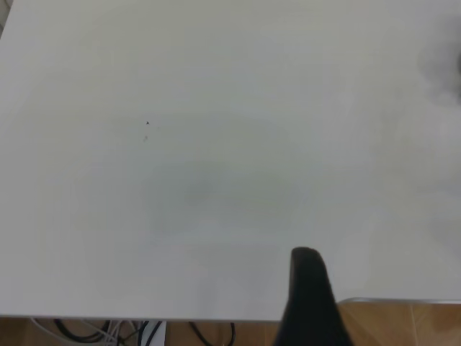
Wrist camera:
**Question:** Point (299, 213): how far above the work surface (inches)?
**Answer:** It's 0.0 inches up.

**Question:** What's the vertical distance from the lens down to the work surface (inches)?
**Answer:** It's 18.4 inches up.

